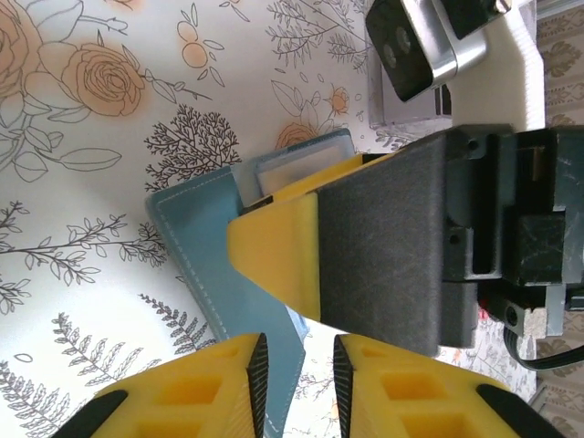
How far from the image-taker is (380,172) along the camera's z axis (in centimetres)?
9.1

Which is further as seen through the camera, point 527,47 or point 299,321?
point 299,321

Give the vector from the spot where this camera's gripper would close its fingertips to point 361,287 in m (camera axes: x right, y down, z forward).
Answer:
(0.016, -0.016, 0.002)

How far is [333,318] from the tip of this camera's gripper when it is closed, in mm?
12

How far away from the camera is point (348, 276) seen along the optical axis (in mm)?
95

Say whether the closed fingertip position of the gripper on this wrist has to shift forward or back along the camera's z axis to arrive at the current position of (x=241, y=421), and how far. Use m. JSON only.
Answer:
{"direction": "back", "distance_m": 0.029}

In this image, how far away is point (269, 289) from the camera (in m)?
0.11

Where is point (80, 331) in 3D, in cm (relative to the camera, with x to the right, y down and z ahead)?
(-7.7, 4.0, 12.7)

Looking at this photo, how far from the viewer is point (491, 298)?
0.12m

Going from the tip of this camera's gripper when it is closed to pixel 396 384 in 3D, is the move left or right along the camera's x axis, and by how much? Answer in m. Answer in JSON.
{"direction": "right", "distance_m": 0.018}

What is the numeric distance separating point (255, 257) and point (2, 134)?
0.09m

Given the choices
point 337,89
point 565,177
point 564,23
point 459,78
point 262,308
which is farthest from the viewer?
point 564,23

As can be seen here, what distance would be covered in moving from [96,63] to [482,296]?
0.533 ft

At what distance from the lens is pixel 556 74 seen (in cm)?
66.9

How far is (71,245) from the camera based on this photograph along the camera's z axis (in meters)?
0.12

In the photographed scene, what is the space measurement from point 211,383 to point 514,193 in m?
0.09

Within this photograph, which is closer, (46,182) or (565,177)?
(565,177)

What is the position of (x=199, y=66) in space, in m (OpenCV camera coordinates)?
(-0.044, -0.070, 0.161)

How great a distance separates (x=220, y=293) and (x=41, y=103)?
9.8cm

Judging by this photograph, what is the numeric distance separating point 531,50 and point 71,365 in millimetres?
190

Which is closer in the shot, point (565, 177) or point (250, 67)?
point (565, 177)

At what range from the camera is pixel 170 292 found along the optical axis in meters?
0.15

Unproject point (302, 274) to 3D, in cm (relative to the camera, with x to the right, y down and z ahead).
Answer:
(0.2, 1.5, 9.6)

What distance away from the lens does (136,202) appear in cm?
14.1

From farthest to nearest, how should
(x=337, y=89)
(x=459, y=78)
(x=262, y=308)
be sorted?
(x=337, y=89) → (x=262, y=308) → (x=459, y=78)

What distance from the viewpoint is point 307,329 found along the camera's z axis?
209 millimetres

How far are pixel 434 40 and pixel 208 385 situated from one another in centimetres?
12.7
